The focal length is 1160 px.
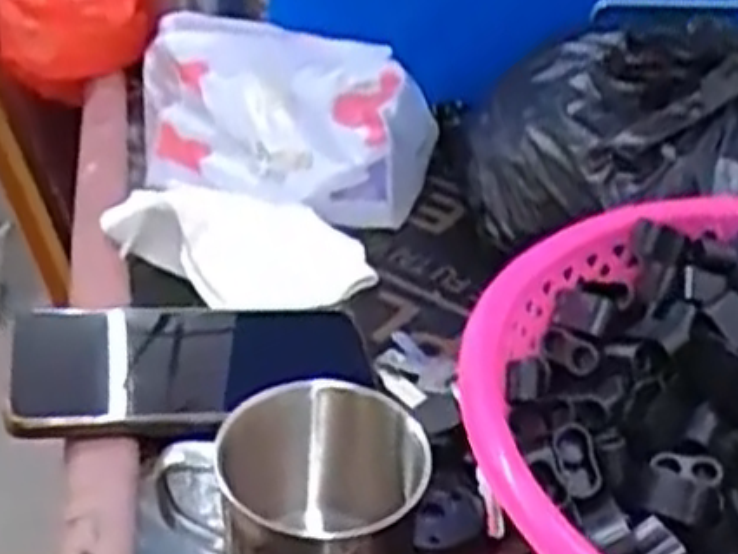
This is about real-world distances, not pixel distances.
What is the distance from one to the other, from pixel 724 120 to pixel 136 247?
0.976 feet

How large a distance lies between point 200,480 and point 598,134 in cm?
25.5

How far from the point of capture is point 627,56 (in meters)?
0.574

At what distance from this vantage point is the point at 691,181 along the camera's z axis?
1.817ft

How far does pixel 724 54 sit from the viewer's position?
58.2 centimetres

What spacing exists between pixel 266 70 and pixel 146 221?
4.19 inches

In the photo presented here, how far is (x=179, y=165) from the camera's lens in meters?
0.636

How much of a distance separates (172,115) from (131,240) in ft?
0.294

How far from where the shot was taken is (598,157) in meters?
0.568

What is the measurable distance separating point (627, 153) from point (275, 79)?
0.615 ft

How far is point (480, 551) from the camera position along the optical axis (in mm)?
467

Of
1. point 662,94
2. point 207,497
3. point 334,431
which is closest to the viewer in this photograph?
point 334,431

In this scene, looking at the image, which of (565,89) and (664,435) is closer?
(664,435)

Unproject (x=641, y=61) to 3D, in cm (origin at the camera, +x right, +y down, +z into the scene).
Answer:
(13.3, -10.5, 57.9)

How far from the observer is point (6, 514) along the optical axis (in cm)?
144.1

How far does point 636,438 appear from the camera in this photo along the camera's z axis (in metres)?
0.431

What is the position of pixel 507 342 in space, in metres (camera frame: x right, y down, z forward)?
(0.052, 0.025, 0.439)

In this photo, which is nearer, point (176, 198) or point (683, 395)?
point (683, 395)

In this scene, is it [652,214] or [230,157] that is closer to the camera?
[652,214]

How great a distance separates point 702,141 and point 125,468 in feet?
1.013

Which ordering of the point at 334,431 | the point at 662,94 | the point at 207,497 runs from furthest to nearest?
the point at 662,94, the point at 207,497, the point at 334,431

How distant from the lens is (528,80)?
60.7 centimetres

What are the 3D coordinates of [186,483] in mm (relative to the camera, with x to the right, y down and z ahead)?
(-76, 87, 483)
